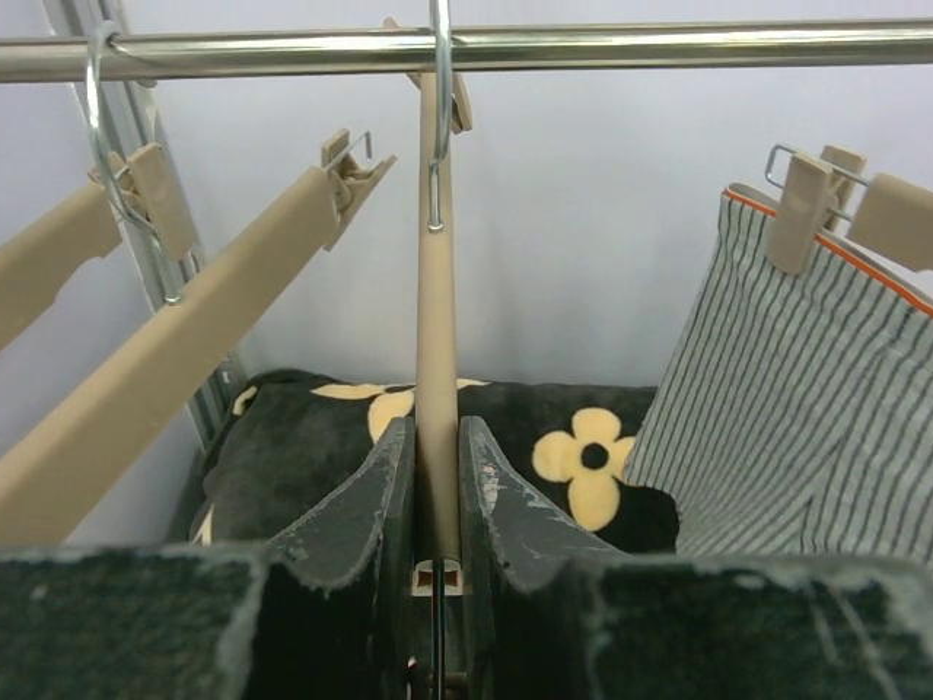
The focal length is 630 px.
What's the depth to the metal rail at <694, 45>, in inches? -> 5.9 in
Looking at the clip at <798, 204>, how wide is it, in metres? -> 0.018 m
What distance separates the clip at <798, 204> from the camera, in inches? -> 9.6 in
